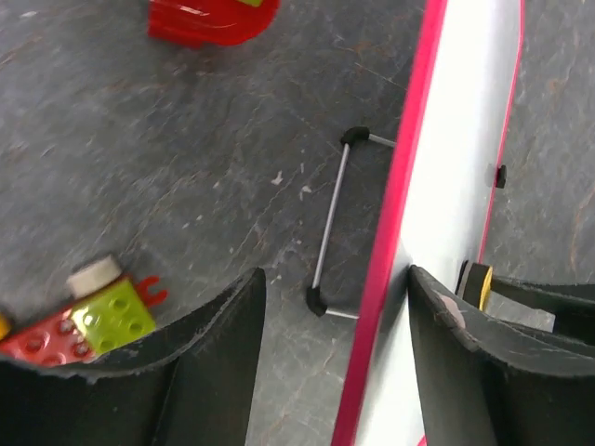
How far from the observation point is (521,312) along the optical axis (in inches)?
16.49

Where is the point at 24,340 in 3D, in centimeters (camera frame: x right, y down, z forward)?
(-14.7, 6.4, 23.2)

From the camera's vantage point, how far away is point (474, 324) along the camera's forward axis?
0.086 m

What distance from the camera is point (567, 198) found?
44.6 cm

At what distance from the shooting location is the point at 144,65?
27.6cm

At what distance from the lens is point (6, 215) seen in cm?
25.2

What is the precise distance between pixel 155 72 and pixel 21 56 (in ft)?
0.236

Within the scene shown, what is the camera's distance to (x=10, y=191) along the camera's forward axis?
0.828 ft

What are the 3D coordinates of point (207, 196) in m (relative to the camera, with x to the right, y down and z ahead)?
(-0.063, -0.019, 0.294)

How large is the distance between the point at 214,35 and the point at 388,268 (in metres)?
0.219

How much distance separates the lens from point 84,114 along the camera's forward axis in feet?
0.868

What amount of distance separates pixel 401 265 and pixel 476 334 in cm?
4.8

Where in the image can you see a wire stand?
[329, 223]

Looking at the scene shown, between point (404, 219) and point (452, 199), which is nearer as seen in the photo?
point (404, 219)

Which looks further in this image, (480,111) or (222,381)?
(480,111)

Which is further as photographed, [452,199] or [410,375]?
[452,199]

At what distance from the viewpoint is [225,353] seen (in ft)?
0.313

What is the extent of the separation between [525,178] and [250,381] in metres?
0.410
